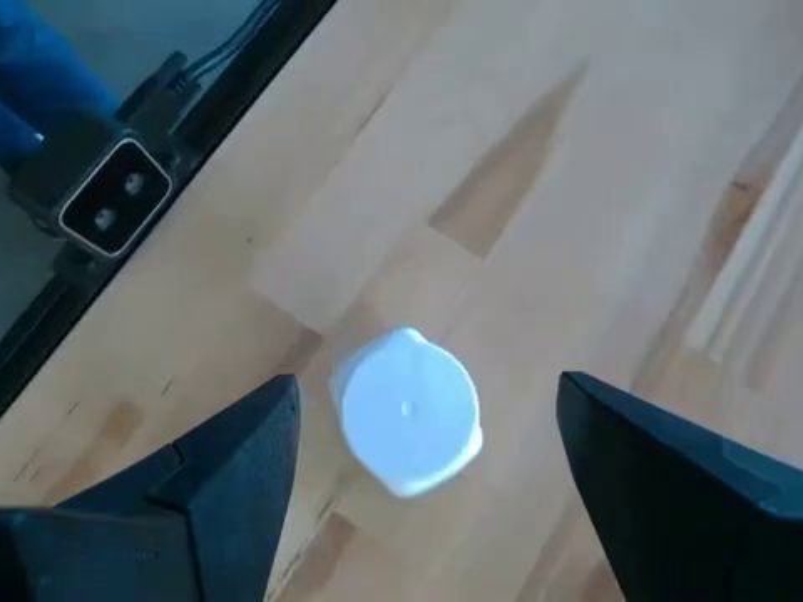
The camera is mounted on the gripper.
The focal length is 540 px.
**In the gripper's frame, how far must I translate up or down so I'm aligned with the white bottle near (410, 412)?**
down: 2.6 centimetres

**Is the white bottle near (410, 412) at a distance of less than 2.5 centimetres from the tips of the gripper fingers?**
no

